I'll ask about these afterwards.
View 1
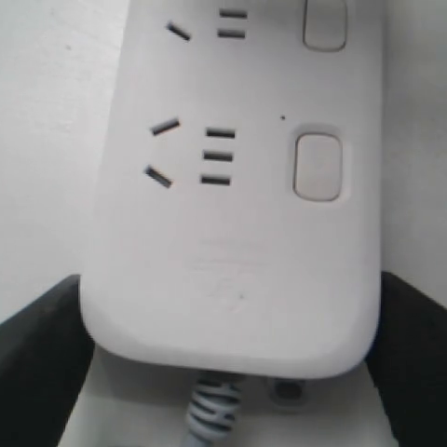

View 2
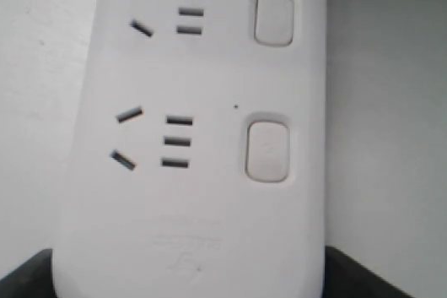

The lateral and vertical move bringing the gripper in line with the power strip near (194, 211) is 1 mm right and 26 mm up.
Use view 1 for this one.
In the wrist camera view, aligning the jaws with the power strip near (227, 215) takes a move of 1 mm left and 30 mm up.
